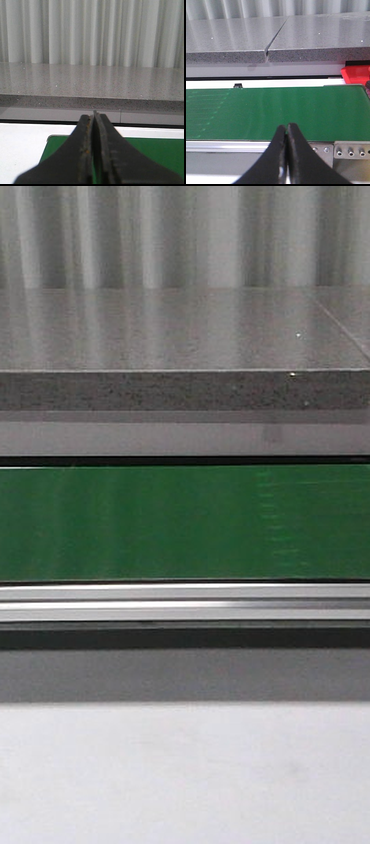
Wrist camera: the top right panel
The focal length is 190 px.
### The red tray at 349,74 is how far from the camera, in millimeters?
About 526mm.

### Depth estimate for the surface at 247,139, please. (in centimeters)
About 26.4cm.

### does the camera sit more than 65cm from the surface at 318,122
No.

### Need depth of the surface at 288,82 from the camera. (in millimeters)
About 546mm.

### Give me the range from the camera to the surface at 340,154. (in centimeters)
About 24.6cm.

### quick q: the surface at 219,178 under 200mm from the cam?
No.

